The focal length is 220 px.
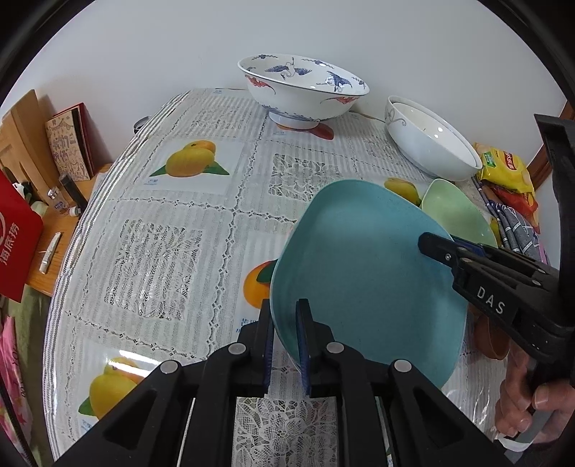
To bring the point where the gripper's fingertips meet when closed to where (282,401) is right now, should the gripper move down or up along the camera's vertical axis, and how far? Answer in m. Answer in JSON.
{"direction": "down", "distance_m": 0.067}

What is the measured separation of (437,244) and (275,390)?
0.514 feet

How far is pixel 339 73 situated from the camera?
0.850 ft

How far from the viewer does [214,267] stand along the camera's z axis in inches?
6.34

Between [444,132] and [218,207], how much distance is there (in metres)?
0.43

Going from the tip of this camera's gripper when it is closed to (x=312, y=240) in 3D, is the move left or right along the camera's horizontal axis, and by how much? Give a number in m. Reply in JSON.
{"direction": "right", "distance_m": 0.020}

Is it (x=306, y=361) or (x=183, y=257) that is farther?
(x=183, y=257)

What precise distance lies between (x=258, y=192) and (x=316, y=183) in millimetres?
63

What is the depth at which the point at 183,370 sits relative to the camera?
0.07m

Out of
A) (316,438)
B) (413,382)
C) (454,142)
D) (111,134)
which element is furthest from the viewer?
(111,134)

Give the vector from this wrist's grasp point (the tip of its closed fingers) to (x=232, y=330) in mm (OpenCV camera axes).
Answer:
(-35, 20, 11)

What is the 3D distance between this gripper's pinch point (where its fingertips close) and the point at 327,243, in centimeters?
5.8

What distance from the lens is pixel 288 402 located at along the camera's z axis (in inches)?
4.87

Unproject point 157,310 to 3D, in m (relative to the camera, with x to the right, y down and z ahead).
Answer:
(-0.092, 0.044, 0.138)

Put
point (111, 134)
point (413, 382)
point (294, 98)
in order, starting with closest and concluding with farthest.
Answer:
point (413, 382) → point (294, 98) → point (111, 134)

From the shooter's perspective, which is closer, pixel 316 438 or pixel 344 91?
pixel 316 438

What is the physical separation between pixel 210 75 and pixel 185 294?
0.39 metres

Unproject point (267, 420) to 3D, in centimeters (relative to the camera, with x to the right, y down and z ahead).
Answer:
(-1.1, 11.3, 11.5)

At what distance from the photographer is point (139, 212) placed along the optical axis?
17.2 cm

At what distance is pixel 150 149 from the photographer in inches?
8.44

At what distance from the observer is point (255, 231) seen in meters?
0.18

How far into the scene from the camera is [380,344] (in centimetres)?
13.2

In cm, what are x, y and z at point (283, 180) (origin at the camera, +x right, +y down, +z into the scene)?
(0.0, -7.0, 21.4)

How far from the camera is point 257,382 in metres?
0.07

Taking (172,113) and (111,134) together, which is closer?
(172,113)

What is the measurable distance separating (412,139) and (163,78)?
45.2 cm

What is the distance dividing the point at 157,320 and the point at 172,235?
2.81 inches
